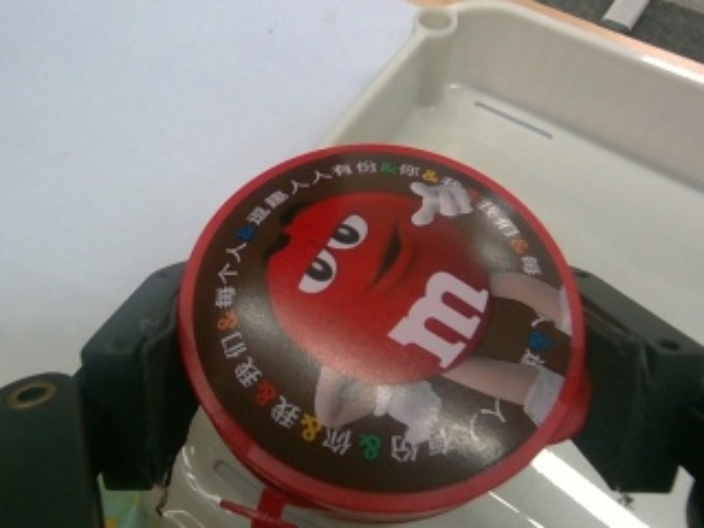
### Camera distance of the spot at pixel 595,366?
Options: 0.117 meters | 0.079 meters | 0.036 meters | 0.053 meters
0.079 meters

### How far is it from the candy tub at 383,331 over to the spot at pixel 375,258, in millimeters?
13 millimeters

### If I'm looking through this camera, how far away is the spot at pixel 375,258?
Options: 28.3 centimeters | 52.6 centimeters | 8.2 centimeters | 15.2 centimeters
8.2 centimeters

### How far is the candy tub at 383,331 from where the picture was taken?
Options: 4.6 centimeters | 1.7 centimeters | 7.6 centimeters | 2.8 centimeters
7.6 centimeters

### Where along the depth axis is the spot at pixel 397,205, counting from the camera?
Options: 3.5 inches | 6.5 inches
3.5 inches

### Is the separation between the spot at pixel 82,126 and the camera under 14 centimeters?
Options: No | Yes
No

